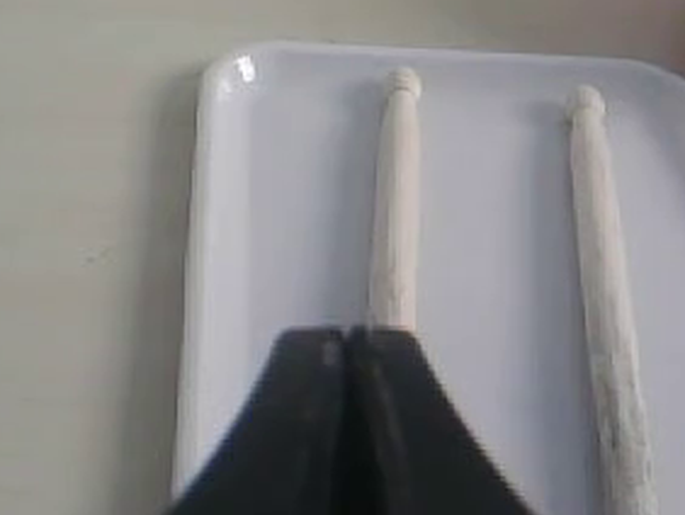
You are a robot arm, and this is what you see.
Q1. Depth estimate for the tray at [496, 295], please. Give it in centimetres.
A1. 38.2 centimetres.

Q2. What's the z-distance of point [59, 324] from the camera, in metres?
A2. 0.356 metres.

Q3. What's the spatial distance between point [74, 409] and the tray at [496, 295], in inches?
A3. 5.3 inches.

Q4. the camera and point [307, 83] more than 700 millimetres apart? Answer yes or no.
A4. No.

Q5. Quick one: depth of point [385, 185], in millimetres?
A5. 415 millimetres.

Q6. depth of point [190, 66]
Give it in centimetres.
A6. 45.6 centimetres.

